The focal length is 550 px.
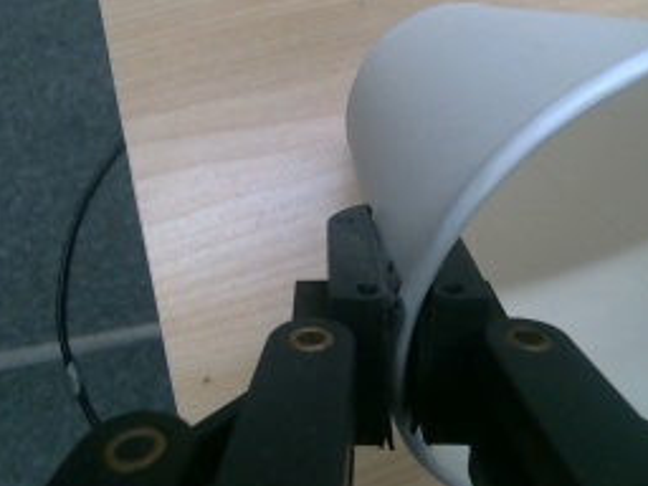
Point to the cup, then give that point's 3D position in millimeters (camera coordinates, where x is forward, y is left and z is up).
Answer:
(601, 208), at (168, -85, 11)

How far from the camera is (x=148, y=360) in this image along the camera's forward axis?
0.85 metres

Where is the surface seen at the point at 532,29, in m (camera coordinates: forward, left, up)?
(0.093, -0.036, 0.037)

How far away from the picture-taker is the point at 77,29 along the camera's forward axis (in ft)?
2.85

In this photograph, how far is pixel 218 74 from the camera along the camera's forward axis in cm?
22.1

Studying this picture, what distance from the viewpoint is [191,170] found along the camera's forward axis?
0.22 m

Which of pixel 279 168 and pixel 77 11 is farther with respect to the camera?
pixel 77 11

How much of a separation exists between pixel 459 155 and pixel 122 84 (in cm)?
18.2

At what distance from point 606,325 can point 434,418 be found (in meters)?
0.10

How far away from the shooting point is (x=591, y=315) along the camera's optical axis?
0.16 meters

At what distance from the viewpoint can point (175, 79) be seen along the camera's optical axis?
22.1 cm

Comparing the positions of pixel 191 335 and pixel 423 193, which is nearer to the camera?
pixel 423 193

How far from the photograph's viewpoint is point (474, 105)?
0.276 feet

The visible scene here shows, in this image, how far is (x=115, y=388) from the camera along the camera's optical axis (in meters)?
0.84

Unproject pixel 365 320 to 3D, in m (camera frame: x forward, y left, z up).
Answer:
(0.080, -0.006, -0.011)

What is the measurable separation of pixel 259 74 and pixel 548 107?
16.9cm

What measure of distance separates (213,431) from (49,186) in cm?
89.3

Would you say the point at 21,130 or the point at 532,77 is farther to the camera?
the point at 21,130
